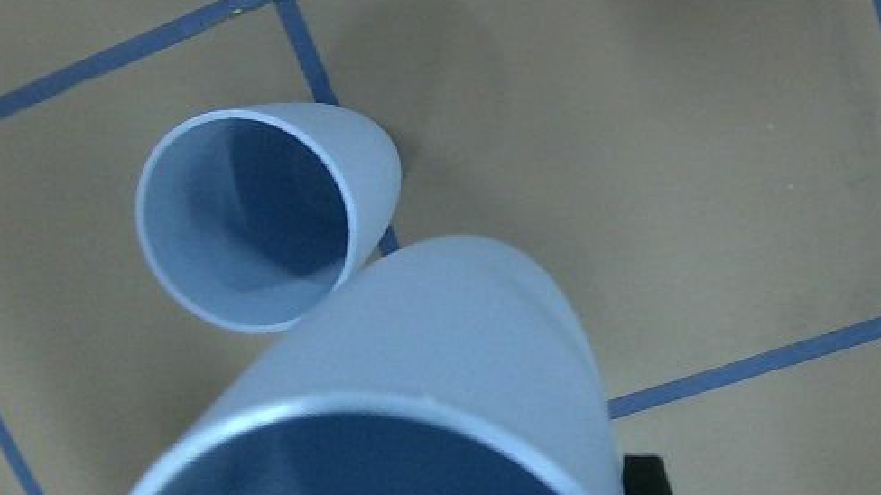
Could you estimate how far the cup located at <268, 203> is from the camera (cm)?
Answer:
36.1 cm.
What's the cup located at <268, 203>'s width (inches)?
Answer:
3.5 in.
